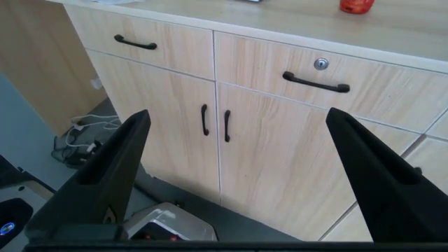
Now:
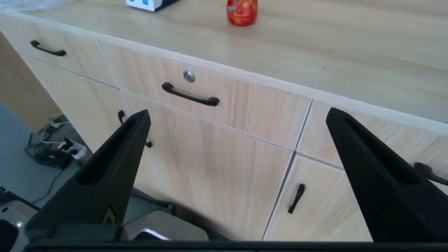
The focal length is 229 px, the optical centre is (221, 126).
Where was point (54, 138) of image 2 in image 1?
[80, 141]
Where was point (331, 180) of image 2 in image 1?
out of view
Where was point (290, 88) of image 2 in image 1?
out of view
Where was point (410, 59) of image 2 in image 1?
out of view
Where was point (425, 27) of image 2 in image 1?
out of view
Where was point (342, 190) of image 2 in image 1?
out of view
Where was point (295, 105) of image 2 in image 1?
out of view
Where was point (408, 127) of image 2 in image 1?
out of view
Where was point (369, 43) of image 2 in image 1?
out of view
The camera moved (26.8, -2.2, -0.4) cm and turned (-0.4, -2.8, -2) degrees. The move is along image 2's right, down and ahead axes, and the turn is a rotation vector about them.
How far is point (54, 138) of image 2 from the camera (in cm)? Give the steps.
Same point in image 1: (80, 141)
Lens distortion: small
With the camera's turn undone = (80, 141) rotated by (0.4, 2.8, 2) degrees = (95, 134)
Disparity in x = 95 - 54 = 41 px
Pixels from centre = 95 - 221 = -126 px
Depth = (focal length * move right - pixels from centre * move ahead) / disparity = (229 * 26.8 - (-126) * (-0.4)) / 41 = (6137.2 - 50.4) / 41 = 6086.8 / 41 = 148.5 cm
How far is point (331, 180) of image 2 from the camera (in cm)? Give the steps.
Same point in image 1: out of view, so can't triangulate
Depth ~ 38.1 cm
